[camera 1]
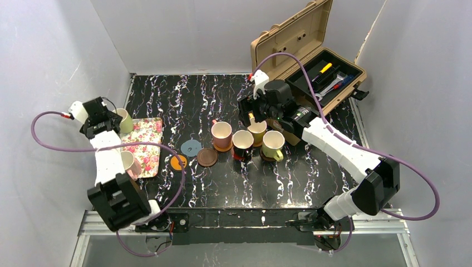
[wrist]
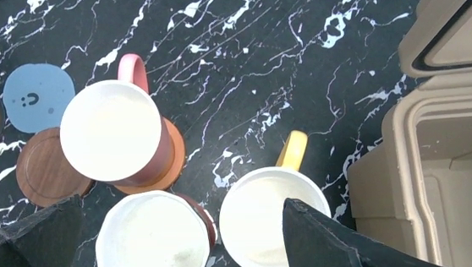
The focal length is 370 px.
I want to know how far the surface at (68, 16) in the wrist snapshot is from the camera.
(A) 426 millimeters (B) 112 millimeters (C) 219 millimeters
(A) 426 millimeters
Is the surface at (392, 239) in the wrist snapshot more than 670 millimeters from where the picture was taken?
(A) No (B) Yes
(A) No
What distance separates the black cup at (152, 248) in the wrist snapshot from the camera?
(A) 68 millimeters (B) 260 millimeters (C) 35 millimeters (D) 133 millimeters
(B) 260 millimeters
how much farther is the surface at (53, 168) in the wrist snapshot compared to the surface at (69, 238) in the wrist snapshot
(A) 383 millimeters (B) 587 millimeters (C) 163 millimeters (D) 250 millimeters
(D) 250 millimeters
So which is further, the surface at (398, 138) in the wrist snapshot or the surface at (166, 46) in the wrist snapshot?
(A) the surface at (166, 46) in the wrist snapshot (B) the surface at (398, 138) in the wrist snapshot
(A) the surface at (166, 46) in the wrist snapshot
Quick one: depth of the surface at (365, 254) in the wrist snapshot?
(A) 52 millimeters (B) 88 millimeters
(B) 88 millimeters
